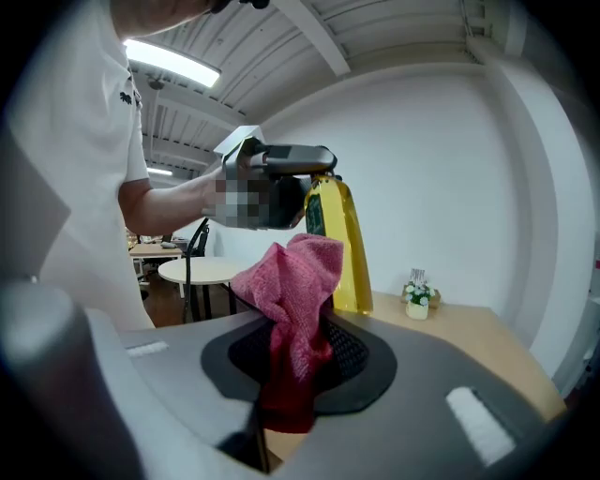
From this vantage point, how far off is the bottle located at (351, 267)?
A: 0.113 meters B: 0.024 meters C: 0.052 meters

A

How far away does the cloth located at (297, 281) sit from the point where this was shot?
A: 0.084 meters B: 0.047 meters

A

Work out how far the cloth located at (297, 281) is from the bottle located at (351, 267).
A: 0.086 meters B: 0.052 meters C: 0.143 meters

B

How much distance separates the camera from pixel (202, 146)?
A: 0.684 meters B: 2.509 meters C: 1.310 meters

B

